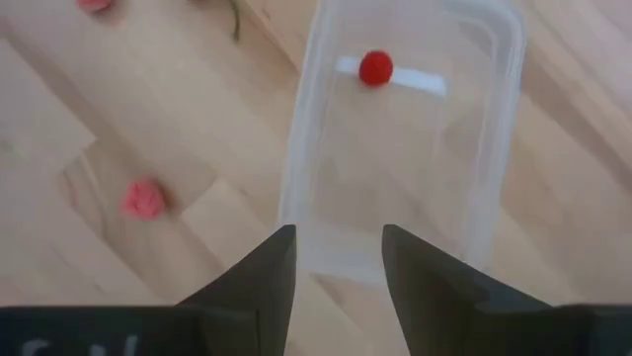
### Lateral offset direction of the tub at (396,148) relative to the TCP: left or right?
right

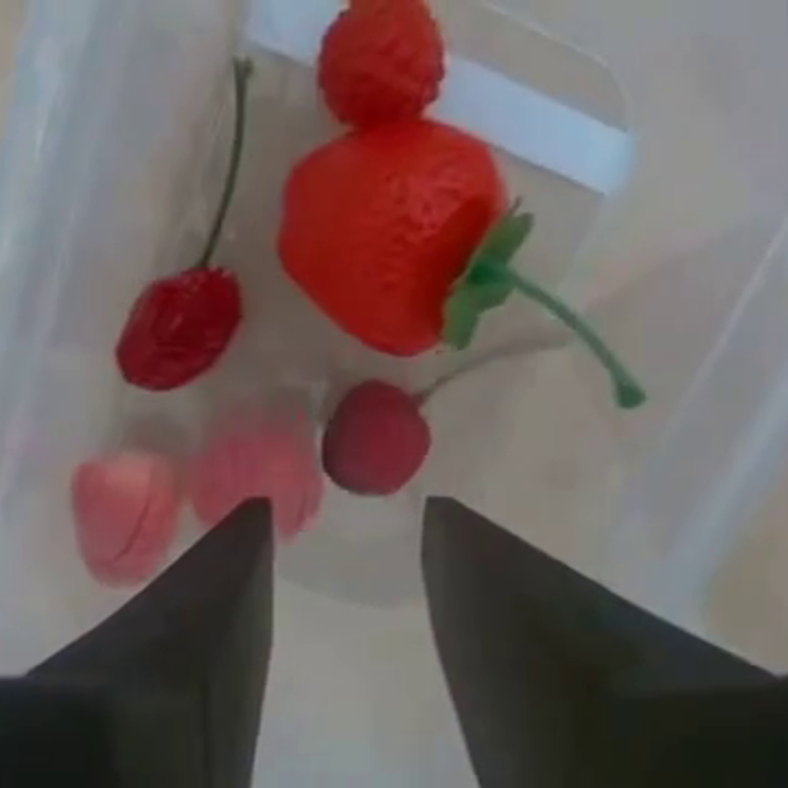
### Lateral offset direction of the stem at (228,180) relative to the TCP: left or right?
left

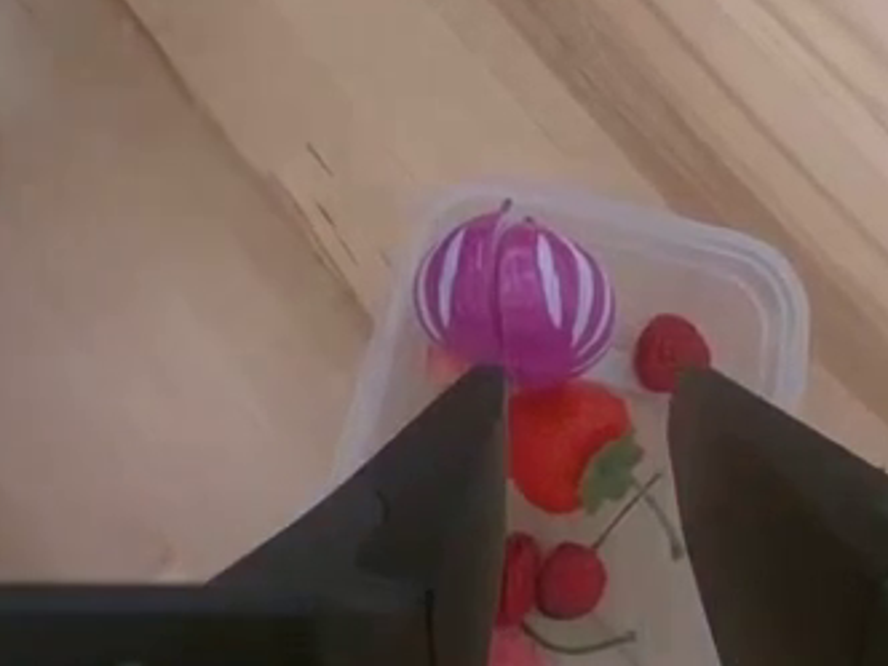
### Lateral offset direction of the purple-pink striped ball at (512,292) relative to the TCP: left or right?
left

